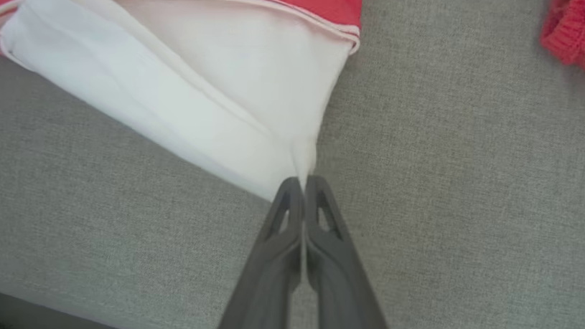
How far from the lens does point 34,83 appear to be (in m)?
0.222

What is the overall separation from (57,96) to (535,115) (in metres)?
0.284

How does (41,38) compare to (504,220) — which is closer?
(41,38)

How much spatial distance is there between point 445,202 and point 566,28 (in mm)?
113

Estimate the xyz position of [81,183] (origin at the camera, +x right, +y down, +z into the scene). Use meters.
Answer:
(-0.124, 0.011, 0.215)

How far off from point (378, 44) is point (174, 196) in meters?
0.150

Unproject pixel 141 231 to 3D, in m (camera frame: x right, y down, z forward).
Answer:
(-0.088, 0.040, 0.211)

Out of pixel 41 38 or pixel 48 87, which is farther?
pixel 48 87

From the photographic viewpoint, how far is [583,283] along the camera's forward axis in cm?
18.5

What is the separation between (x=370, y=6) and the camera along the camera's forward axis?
0.214 metres

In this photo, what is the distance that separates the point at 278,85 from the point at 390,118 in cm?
6.8

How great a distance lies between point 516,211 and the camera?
19.2cm

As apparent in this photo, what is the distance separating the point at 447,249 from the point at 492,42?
127 mm

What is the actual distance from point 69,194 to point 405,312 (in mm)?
208

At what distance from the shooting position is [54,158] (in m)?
0.217

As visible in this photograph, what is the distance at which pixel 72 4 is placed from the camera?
142 millimetres

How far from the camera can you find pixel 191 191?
20.7cm

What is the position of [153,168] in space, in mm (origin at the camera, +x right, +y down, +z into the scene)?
(-80, 2, 210)

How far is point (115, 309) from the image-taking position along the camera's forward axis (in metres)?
0.211

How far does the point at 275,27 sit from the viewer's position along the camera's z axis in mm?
195
